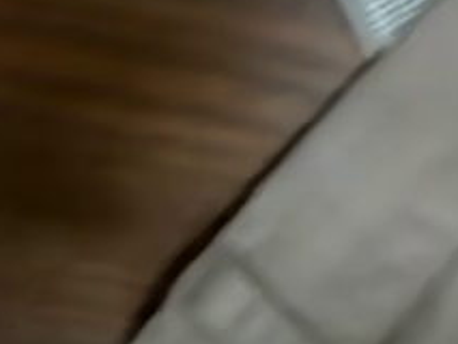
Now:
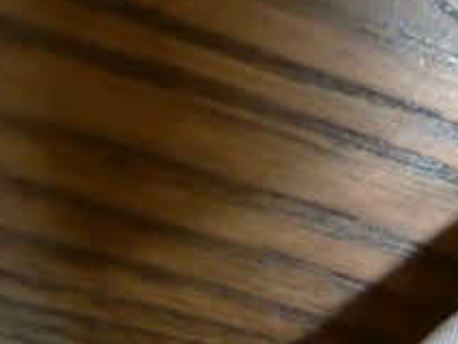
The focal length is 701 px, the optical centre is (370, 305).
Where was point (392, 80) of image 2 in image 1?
[208, 28]
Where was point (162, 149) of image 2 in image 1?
[83, 87]
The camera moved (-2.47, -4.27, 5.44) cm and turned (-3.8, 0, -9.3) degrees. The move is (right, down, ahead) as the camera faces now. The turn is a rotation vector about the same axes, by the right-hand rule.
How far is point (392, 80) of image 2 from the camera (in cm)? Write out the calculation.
Same point in image 1: (208, 28)
Lens distortion: small
With the camera's turn undone = (208, 28) rotated by (3.8, 0, 9.3) degrees = (255, -51)
Parallax in x = 255 − 392 = -137 px
Pixels from centre = 255 − 370 = -115 px
Depth = (focal length × move right − pixels from centre × move ahead) ÷ parallax = (701 × (-2.47) − (-115) × 5.44) ÷ (-137) = (-1731.47 − (-625.6)) ÷ (-137) = -1105.87 ÷ (-137) = 8.1 cm
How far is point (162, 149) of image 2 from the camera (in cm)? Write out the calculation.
Same point in image 1: (83, 87)
Lens distortion: small
With the camera's turn undone = (83, 87) rotated by (3.8, 0, 9.3) degrees = (119, -10)
Parallax in y = -10 − 149 = -159 px
Pixels from centre = -10 − 305 = -315 px
Depth = (focal length × move down − pixels from centre × move ahead) ÷ parallax = (701 × (-4.27) − (-315) × 5.44) ÷ (-159) = (-2993.27 − (-1713.6)) ÷ (-159) = -1279.67 ÷ (-159) = 8.0 cm
